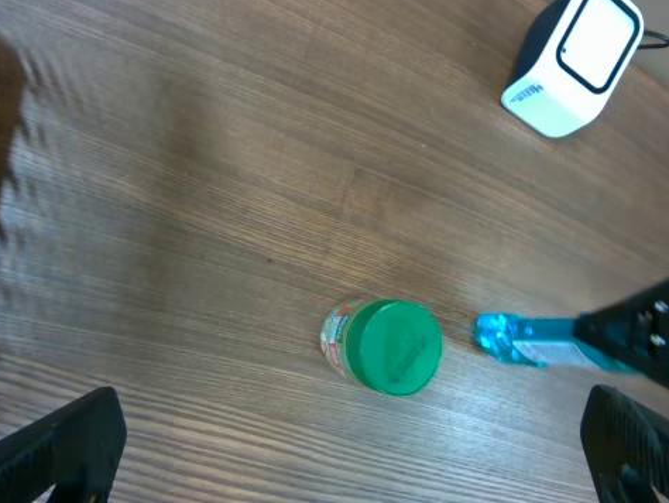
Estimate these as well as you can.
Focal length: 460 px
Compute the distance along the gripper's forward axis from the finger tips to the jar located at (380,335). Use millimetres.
182 mm from the fingertips.
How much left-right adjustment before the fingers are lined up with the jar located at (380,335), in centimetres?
For the jar located at (380,335): 1.7 cm right.
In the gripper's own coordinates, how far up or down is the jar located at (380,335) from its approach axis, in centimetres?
Go 11.6 cm down.
